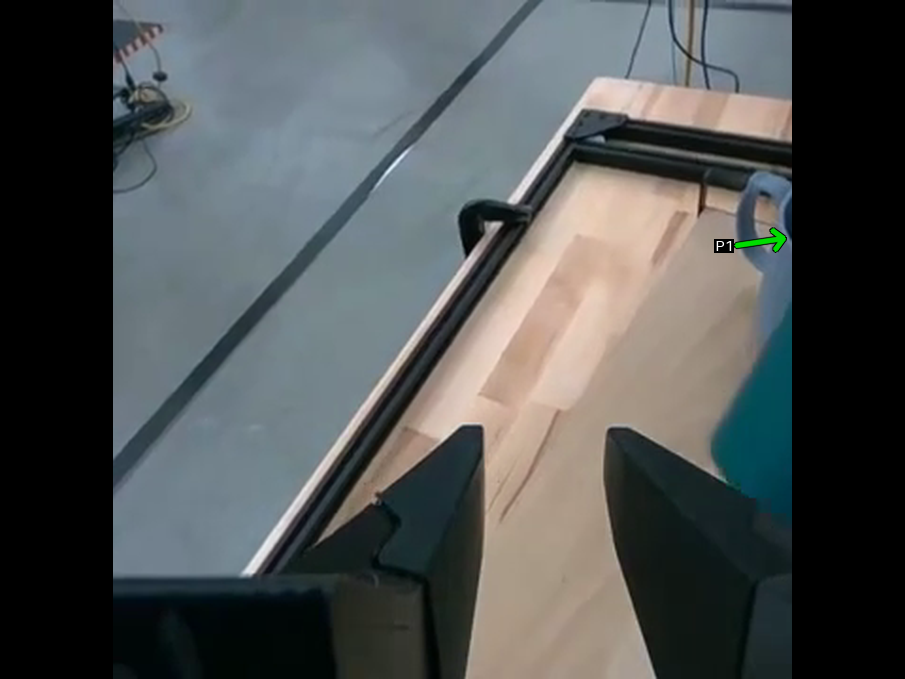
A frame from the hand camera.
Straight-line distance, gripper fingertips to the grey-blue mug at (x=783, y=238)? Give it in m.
0.239 m
